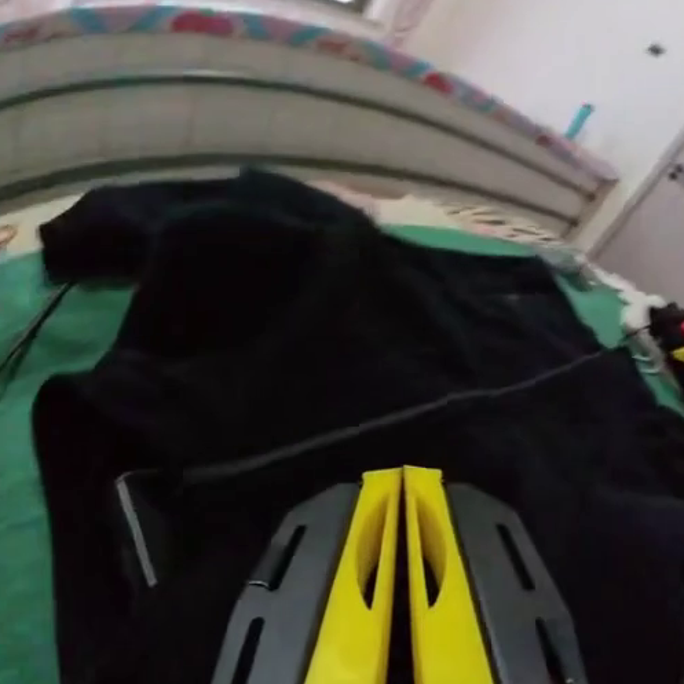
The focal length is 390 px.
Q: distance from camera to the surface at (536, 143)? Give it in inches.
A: The camera is 73.5 inches from the surface at (536, 143).
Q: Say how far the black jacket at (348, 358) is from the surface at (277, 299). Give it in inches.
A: Estimated: 3.5 inches.
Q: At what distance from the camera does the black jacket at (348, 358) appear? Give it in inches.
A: Looks like 14.4 inches.
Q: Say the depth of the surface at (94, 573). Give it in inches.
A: Around 7.7 inches.
